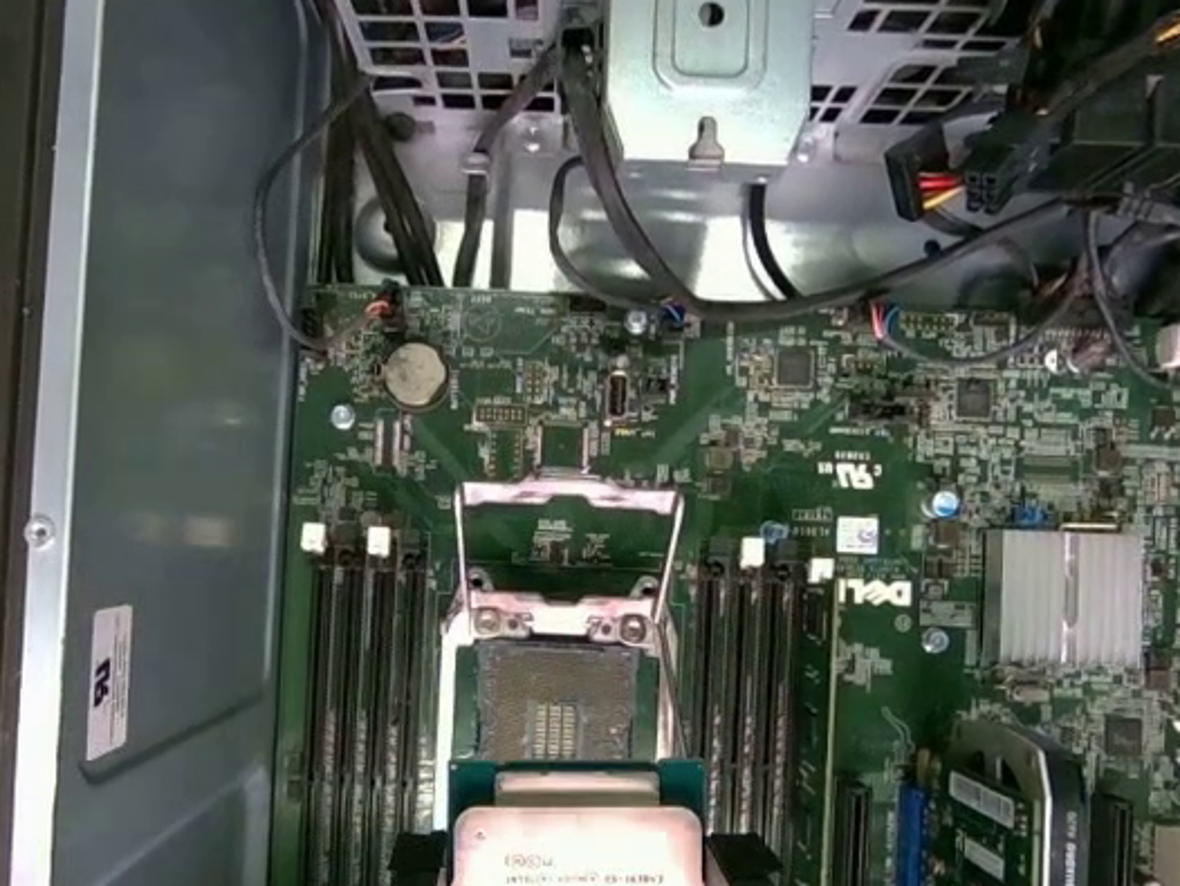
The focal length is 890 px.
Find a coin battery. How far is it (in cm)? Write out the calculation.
Pixel: (411, 373)
Endpoints: (392, 398), (439, 351)
Span in pixels = sqrt((439 - 392)^2 + (398 - 351)^2) = 66 px
True span: about 2.2 cm
Distance = focal length * true span / span in pixels = 890 * 2.2 / 66 = 29.7 cm
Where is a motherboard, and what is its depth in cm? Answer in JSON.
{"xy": [815, 431], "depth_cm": 28.7}
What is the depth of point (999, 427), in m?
0.28
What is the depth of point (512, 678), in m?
0.28
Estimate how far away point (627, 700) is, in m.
0.28
